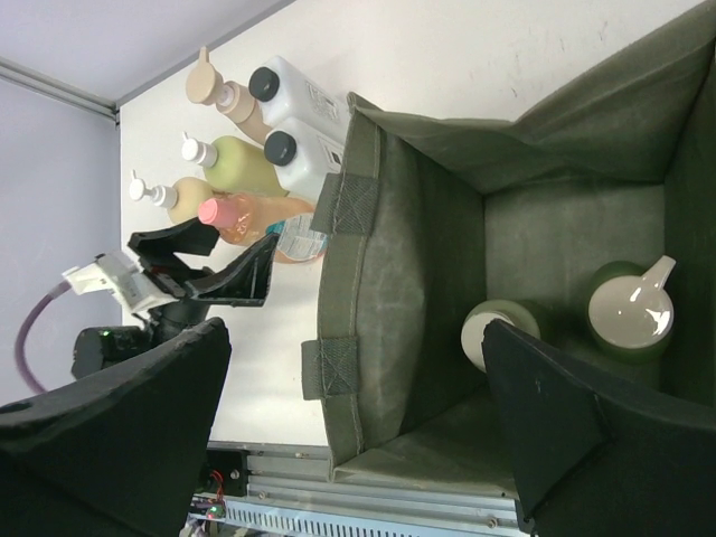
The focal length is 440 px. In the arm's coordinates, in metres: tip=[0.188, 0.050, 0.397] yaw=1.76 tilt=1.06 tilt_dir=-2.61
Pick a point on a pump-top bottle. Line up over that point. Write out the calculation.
Pump-top bottle: pixel (632, 308)
Going straight down, the gripper lands at: (534, 312)
Offset right in the image ≈ 0.088 m
Offset up in the image ≈ 0.006 m
Image right, in the arm's axes = (cos(yaw), sin(yaw)) = (cos(1.76), sin(1.76)) = (-0.188, 0.982)
Image up, in the arm's axes = (-sin(yaw), cos(yaw)) = (-0.982, -0.188)
Move = offset right × image right + offset up × image up = 0.088 × (-0.188, 0.982) + 0.006 × (-0.982, -0.188) = (-0.022, 0.085) m
New position = tip + move = (0.188, 0.050) + (-0.022, 0.085) = (0.166, 0.135) m
Length of the move = √((-0.022)² + 0.085²) = 0.088 m
Lined up before moving (within 0.02 m)? 0.088 ≥ 0.02, so no
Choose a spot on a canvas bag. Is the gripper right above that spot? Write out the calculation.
Canvas bag: pixel (392, 280)
Going straight down, the gripper lands at: (534, 312)
Offset right in the image ≈ -0.063 m
Offset up in the image ≈ 0.024 m
Image right, in the arm's axes = (cos(yaw), sin(yaw)) = (cos(1.76), sin(1.76)) = (-0.188, 0.982)
Image up, in the arm's axes = (-sin(yaw), cos(yaw)) = (-0.982, -0.188)
Move = offset right × image right + offset up × image up = -0.063 × (-0.188, 0.982) + 0.024 × (-0.982, -0.188) = (-0.012, -0.066) m
New position = tip + move = (0.188, 0.050) + (-0.012, -0.066) = (0.176, -0.016) m
Length of the move = √((-0.012)² + (-0.066)²) = 0.067 m
Lined up (within 0.02 m)? 0.067 ≥ 0.02, so no
